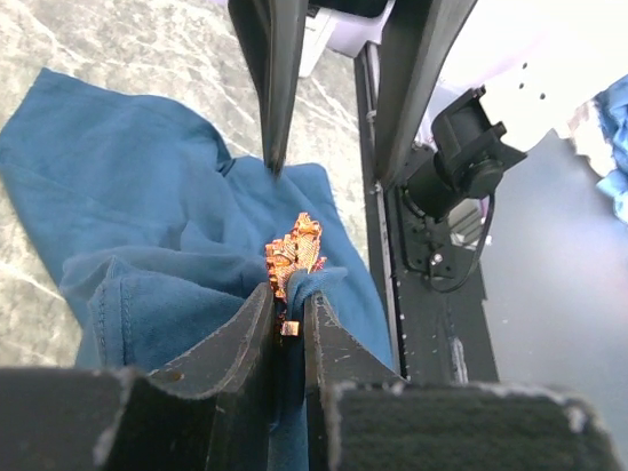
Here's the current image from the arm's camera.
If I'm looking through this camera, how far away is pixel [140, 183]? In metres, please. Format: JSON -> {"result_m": 0.396}
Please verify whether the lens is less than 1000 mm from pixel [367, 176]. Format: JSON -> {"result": true}
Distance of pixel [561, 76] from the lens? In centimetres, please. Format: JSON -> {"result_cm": 37.2}
